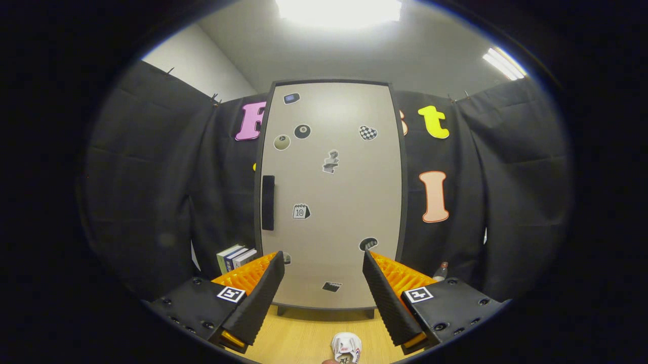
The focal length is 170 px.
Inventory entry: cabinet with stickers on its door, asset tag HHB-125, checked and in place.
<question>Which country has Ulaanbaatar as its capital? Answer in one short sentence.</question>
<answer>Ulaanbaatar is the capital of Mongolia.</answer>
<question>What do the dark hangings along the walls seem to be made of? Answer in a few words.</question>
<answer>Black fabric</answer>
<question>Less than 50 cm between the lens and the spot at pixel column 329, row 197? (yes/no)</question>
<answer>Yes.</answer>
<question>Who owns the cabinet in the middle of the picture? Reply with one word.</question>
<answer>Unknown</answer>
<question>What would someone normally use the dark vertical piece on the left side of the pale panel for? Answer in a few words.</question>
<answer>Pulling the door open</answer>
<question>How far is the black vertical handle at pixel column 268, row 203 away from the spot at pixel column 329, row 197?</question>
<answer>The distance is about 14.3 cm.</answer>
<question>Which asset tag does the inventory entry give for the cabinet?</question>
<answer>The asset tag given for the cabinet is HHB-125.</answer>
